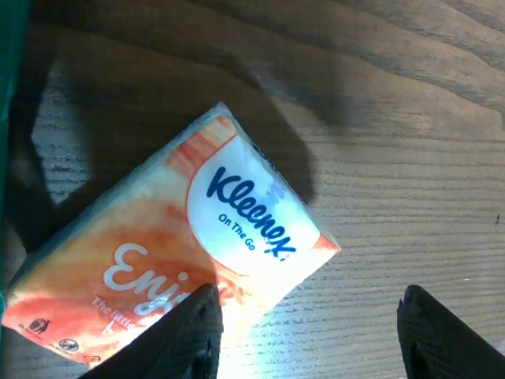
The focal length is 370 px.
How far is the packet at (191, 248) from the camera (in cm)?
9.0
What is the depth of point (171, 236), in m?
0.087
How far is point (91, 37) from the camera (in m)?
0.095
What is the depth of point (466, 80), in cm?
13.8
